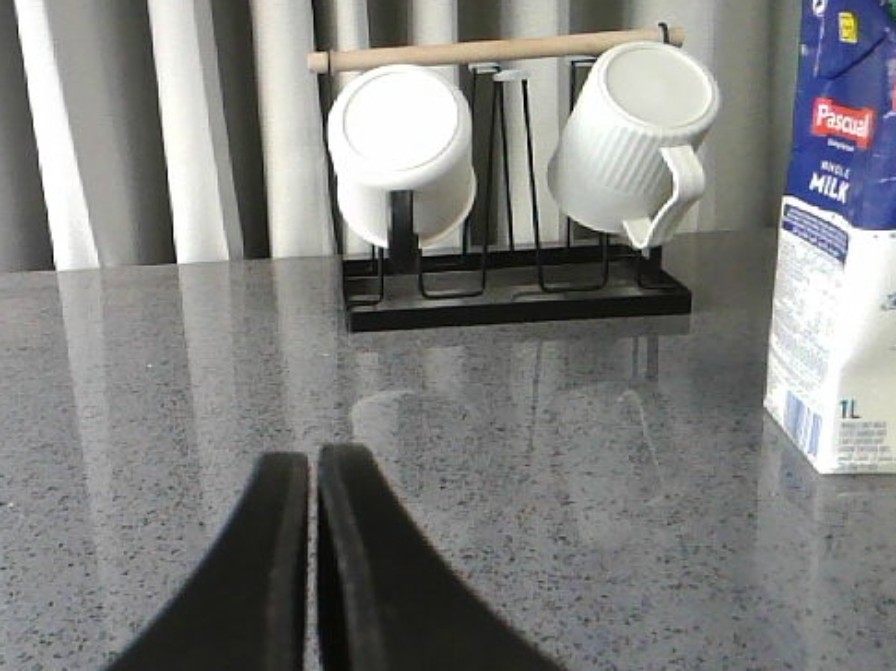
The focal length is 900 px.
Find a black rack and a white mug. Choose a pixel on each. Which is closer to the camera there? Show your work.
Black rack: at (589, 273), depth: about 66.7 cm
White mug: at (625, 172), depth: about 54.7 cm
Compare the depths: 54.7 < 66.7
Closer to the camera: white mug
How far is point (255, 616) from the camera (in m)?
0.07
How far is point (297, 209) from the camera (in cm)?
78.4
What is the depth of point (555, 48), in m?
0.60
